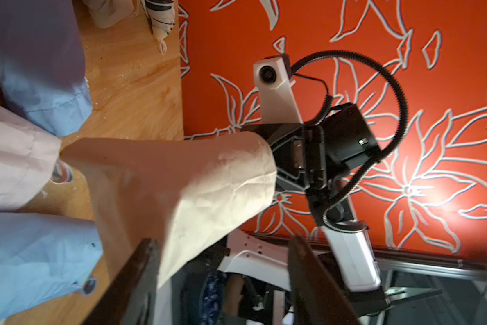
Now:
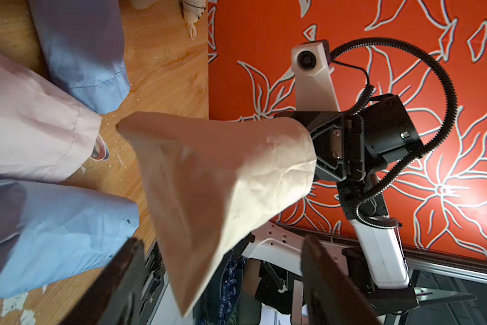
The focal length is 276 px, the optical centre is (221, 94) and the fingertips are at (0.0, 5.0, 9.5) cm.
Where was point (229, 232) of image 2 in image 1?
[174, 251]
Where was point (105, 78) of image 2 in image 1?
[63, 100]
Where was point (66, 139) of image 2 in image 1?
[20, 166]
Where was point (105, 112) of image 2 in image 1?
[64, 134]
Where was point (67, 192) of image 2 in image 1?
[22, 219]
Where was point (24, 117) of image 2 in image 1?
out of view
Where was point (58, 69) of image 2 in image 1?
[12, 93]
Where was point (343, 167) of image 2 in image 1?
[304, 176]
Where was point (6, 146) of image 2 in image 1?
out of view
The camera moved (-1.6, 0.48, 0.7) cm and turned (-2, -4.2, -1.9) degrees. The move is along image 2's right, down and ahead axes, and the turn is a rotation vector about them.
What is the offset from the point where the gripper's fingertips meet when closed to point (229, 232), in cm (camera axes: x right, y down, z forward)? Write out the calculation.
In image 1: (174, 251)
Lens distortion: small
Without the rotation = (174, 251) rotated by (2, 4.2, 1.9) degrees = (190, 236)
Parallax in x = 190 − 229 = -39 px
Pixels from centre = 190 − 221 = -31 px
Depth = (focal length × move right − pixels from centre × move ahead) ÷ parallax = (276 × (-1.6) − (-31) × 0.7) ÷ (-39) = (-441.6 − (-21.7)) ÷ (-39) = -419.9 ÷ (-39) = 10.8 cm
Right of the camera ≈ 0.3 cm
Down from the camera ≈ 5.0 cm
Offset = (right, down, depth) − fingertips = (0.3, 5.0, 10.8) − (0.0, 5.0, 9.5) = (0.3, 0.0, 1.3) cm
Between the fingers? maybe
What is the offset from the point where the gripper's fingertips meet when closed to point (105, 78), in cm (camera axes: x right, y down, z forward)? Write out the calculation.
In image 1: (63, 100)
Lens distortion: small
Without the rotation = (63, 100) rotated by (2, 4.2, 1.9) degrees = (89, 86)
Parallax in x = 89 − 105 = -16 px
Pixels from centre = 89 − 221 = -132 px
Depth = (focal length × move right − pixels from centre × move ahead) ÷ parallax = (276 × (-1.6) − (-132) × 0.7) ÷ (-16) = (-441.6 − (-92.4)) ÷ (-16) = -349.2 ÷ (-16) = 21.8 cm
Right of the camera = (x − centre x) × depth ÷ focal length = (105 − 221) × 21.8 ÷ 276 = -9.2 cm
Down from the camera = (y − centre y) × depth ÷ focal length = (78 − 94) × 21.8 ÷ 276 = -1.3 cm
Offset = (right, down, depth) − fingertips = (-9.2, -1.3, 21.8) − (0.0, 5.0, 9.5) = (-9.2, -6.3, 12.3) cm
Between the fingers? no
